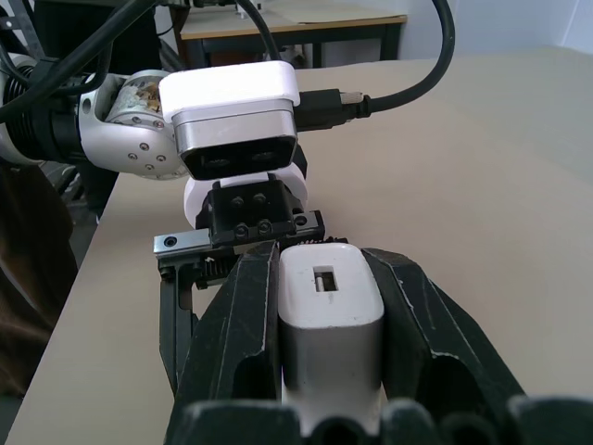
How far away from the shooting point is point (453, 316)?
0.212ft

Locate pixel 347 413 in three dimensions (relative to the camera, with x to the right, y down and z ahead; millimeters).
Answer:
(12, 42, 79)

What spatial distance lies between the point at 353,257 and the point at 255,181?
3.93 inches

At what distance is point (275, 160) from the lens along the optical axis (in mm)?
151

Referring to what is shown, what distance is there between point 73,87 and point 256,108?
0.475 feet

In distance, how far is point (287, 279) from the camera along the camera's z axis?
0.272ft

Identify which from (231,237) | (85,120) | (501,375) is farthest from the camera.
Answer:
(85,120)

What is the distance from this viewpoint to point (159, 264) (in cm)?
16.5

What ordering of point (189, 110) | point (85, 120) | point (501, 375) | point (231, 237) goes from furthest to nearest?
point (85, 120), point (231, 237), point (189, 110), point (501, 375)

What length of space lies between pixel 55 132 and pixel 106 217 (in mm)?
137

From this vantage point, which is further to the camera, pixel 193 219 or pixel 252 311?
pixel 193 219

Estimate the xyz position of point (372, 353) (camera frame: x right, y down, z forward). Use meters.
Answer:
(0.016, 0.027, 0.074)

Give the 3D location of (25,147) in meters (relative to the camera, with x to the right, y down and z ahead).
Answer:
(-0.169, -0.047, 0.229)

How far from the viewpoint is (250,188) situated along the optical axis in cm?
17.4

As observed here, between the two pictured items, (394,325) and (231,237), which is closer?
(394,325)

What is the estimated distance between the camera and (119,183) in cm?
43.5

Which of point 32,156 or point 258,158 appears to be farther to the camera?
point 32,156

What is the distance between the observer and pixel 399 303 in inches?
2.69

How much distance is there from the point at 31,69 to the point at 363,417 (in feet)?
0.872

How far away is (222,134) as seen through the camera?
0.120 meters

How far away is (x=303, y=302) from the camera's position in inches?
3.00

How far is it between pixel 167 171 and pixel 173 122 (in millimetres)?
134

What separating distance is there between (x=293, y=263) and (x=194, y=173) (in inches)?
2.83
